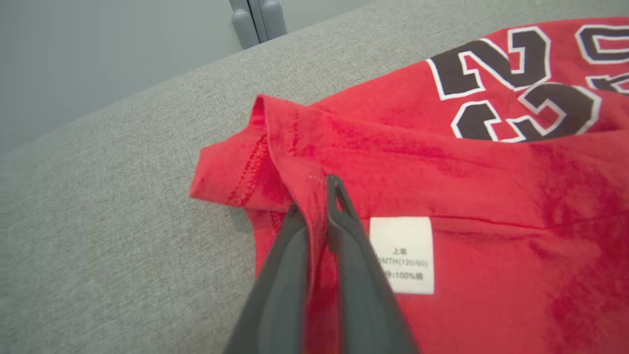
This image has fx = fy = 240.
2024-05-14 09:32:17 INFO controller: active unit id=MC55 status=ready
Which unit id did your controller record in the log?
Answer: The log records the unit id as MC55.
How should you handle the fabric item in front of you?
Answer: Pinch a fold gently and lift it slowly so the cloth doesn't snag or stretch.
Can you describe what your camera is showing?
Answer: A red garment with black and white lettering and a white label lies on a grey surface, with a fold of it at dark gripper fingers.
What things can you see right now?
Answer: Red garment, white label, grey surface, dark gripper fingers, grey object at the top edge
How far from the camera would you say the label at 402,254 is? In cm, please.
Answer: 9.8
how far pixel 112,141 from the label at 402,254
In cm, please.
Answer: 19.8
